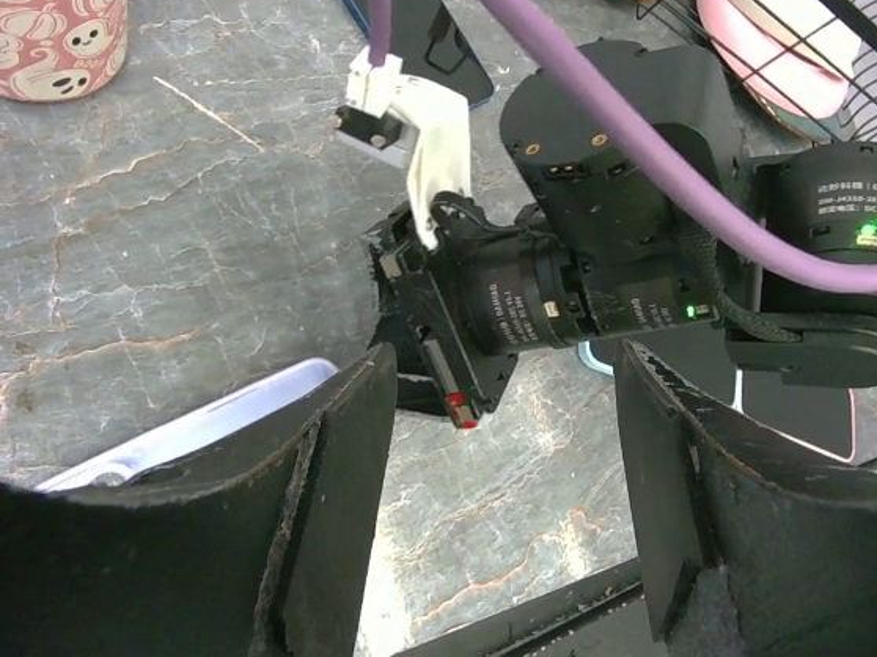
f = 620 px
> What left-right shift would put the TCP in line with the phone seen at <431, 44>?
left by 0.056m
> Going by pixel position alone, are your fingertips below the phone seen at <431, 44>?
yes
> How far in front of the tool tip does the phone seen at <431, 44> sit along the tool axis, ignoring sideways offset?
about 0.335m
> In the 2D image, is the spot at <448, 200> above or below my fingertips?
above
